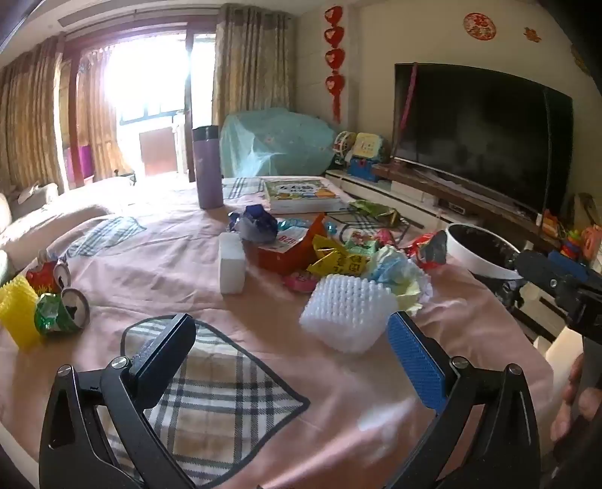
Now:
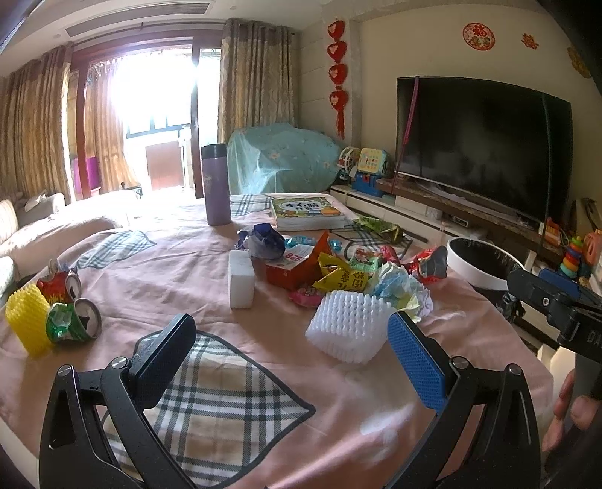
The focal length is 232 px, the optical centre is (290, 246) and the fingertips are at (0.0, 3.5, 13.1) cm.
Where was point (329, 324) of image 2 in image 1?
[325, 311]
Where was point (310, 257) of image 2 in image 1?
[304, 240]
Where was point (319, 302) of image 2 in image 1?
[314, 287]
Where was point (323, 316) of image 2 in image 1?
[318, 303]
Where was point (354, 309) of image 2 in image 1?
[351, 294]
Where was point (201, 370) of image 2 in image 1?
[190, 360]
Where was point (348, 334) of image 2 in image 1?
[345, 322]
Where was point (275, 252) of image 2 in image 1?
[268, 235]
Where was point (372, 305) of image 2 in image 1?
[370, 291]
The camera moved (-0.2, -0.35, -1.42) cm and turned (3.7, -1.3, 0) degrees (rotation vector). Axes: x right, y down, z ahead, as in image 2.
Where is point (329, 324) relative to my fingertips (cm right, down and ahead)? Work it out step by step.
Match in image 1: (325, 311)
Lens distortion: small
With the camera's turn undone = (325, 311) rotated by (-3.7, 1.3, 0) degrees = (331, 328)
Parallax in y = 328 - 324 = 4 px, too small to triangulate
Depth ~ 19.2 cm
Right of the camera ~ 3.5 cm
Down from the camera ~ 6.8 cm
From the fingertips = (right, down, depth) - fingertips = (3.5, 6.8, 19.2) - (0.0, 3.5, 13.1) = (3.5, 3.3, 6.1) cm
Between the fingers? no
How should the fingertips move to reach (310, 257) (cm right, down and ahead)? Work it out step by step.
Match in image 1: (304, 240)
Lens distortion: small
With the camera's turn undone = (304, 240) rotated by (-3.7, 1.3, 0) degrees = (309, 255)
Parallax in y = 255 - 257 = -2 px, too small to triangulate
Depth ~ 30.5 cm
Right of the camera = (x - centre x) * depth / focal length = (310 - 290) * 30.5 / 232 = 2.6 cm
Down from the camera = (y - centre y) * depth / focal length = (257 - 246) * 30.5 / 232 = 1.4 cm
From the fingertips = (right, down, depth) - fingertips = (2.6, 1.4, 30.5) - (0.0, 3.5, 13.1) = (2.6, -2.1, 17.4) cm
Between the fingers? no
